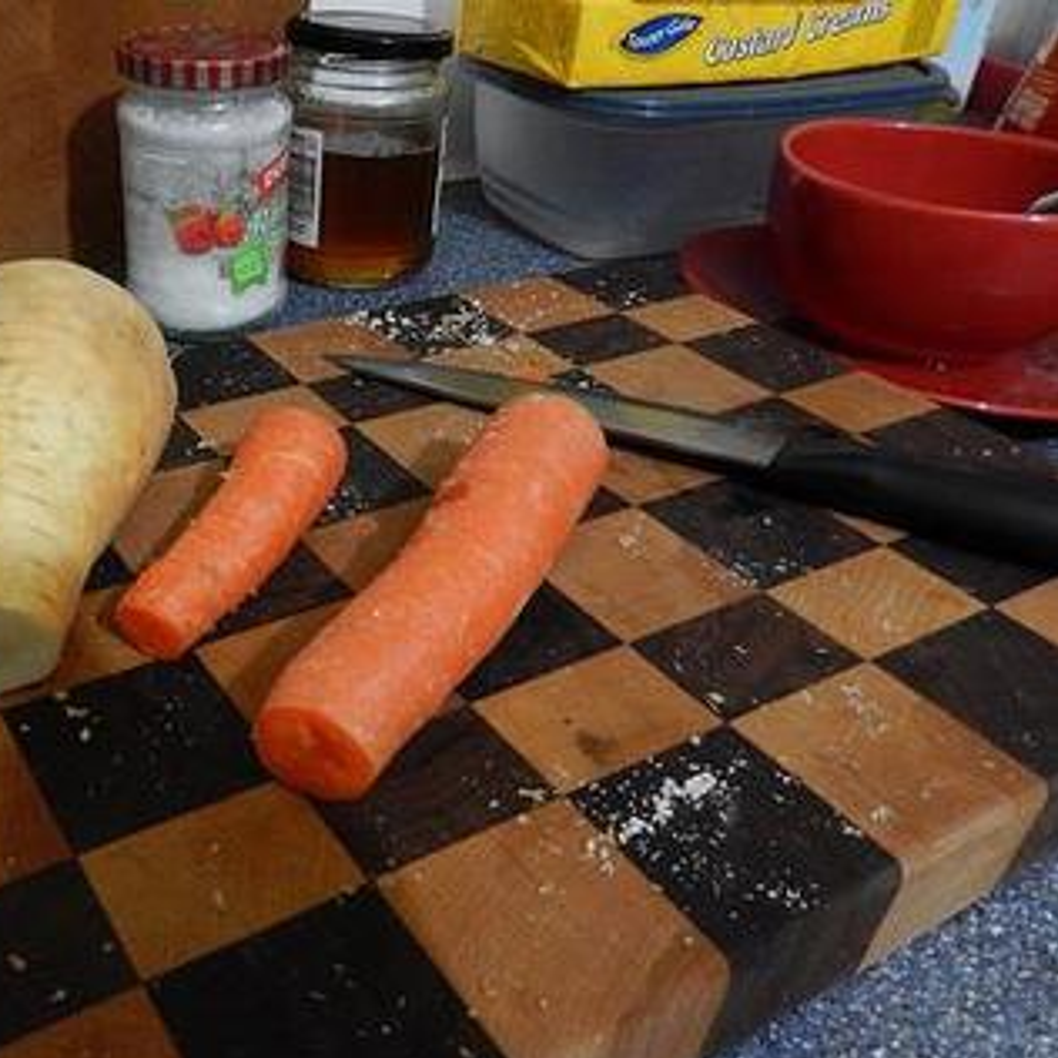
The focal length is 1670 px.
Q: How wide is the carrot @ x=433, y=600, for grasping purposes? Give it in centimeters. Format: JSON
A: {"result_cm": 3}
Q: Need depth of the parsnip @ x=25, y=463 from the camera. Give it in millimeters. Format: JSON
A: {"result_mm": 417}
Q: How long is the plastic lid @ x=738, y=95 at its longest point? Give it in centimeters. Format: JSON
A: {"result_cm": 17}
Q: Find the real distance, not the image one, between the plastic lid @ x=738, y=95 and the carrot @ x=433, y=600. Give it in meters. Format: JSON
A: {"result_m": 0.30}
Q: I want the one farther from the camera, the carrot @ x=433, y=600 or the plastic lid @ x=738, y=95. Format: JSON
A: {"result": "plastic lid"}
